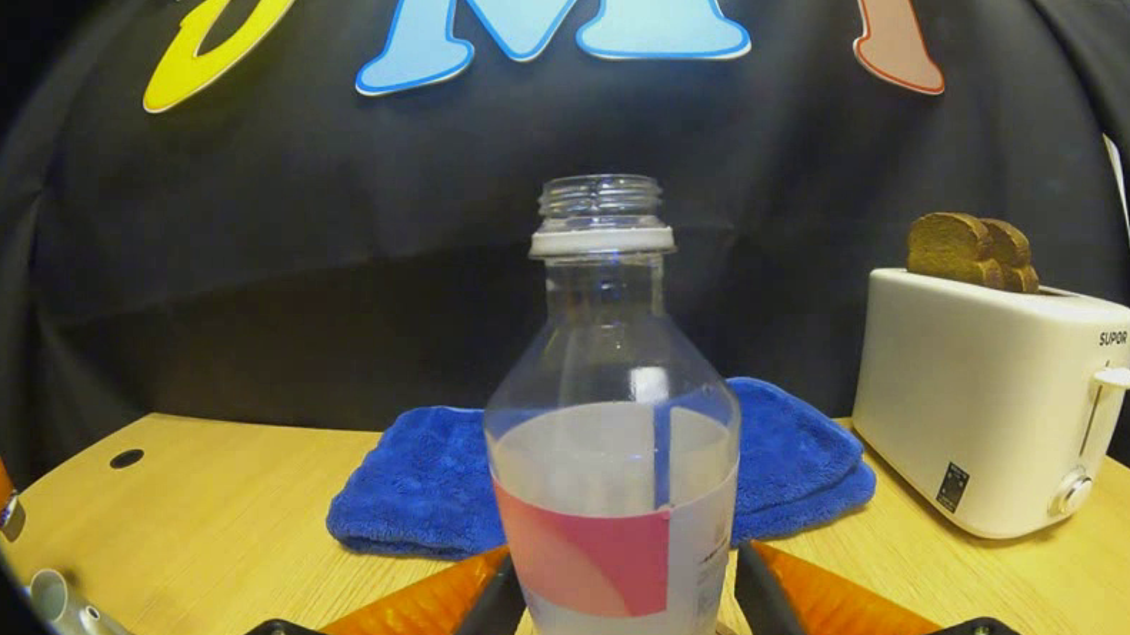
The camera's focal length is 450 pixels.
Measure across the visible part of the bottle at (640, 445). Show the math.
Real size ≈ 5.3 cm
Opposite edges: (487, 445), (739, 445)
Size in the image = 739 - 487 = 252 px
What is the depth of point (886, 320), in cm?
31.2
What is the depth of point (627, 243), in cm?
8.7
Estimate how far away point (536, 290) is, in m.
0.369
